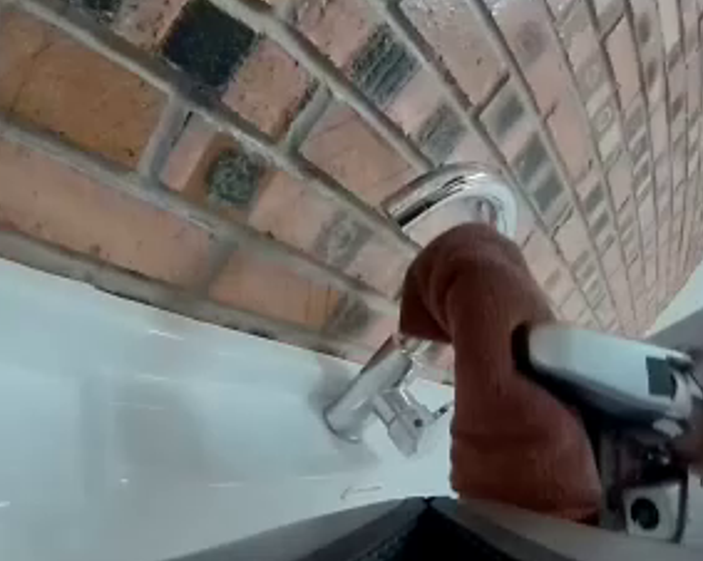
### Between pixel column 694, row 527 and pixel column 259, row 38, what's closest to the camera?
pixel column 694, row 527

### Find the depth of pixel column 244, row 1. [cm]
roughly 19.3 cm

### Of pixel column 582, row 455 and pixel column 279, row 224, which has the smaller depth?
pixel column 582, row 455

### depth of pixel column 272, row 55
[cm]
roughly 21.7 cm

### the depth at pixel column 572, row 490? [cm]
roughly 10.6 cm

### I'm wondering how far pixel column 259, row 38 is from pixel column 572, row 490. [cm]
roughly 27.7 cm

